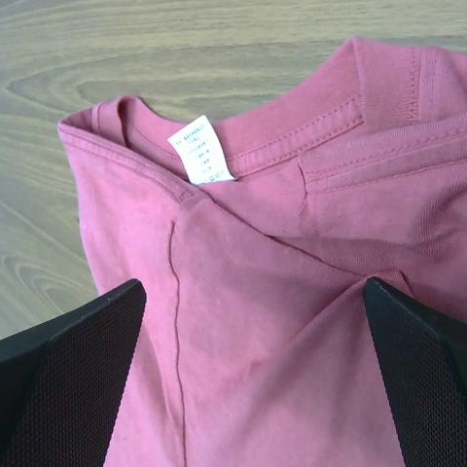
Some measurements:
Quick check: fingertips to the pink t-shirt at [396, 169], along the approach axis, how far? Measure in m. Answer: 0.020m
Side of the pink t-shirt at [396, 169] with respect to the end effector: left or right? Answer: right
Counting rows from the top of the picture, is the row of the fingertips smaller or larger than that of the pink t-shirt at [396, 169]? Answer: larger
